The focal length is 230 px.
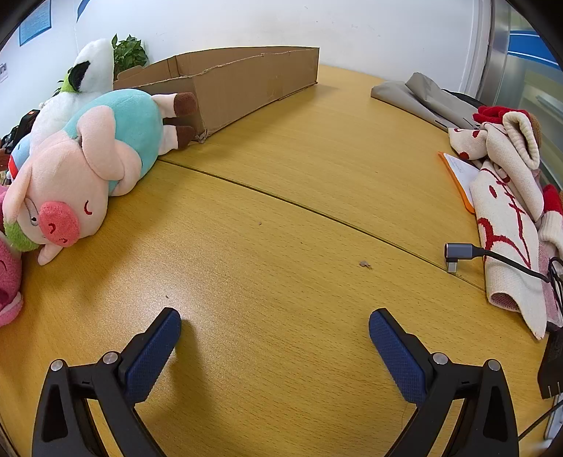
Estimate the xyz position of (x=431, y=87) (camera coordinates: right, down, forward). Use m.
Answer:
(0.310, -0.299, 0.318)

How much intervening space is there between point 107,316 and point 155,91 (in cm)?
21.9

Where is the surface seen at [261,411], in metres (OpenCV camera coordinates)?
(-0.008, 0.081, 0.075)

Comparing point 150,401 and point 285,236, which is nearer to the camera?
point 150,401

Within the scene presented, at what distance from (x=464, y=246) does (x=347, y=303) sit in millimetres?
97

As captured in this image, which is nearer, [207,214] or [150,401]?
[150,401]

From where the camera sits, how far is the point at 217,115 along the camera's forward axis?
0.706 ft

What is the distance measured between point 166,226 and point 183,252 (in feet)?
0.097

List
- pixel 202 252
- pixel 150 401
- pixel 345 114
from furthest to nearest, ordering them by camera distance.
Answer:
1. pixel 345 114
2. pixel 202 252
3. pixel 150 401

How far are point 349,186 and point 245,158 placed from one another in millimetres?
94

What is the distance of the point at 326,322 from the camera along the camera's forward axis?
105 mm

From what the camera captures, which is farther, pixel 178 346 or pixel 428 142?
pixel 428 142

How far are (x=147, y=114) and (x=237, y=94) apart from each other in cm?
11.2

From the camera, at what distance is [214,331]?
0.100 metres

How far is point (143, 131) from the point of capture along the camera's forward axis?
0.498 ft

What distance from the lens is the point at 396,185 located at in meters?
0.177

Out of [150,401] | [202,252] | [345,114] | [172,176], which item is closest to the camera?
[150,401]

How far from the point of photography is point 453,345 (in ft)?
0.295

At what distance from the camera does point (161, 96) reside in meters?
0.158

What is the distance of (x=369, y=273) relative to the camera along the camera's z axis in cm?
12.3

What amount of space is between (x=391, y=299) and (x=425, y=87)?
0.447 metres

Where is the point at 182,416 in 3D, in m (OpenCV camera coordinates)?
(-0.047, 0.088, 0.069)

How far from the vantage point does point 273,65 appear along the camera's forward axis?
248mm
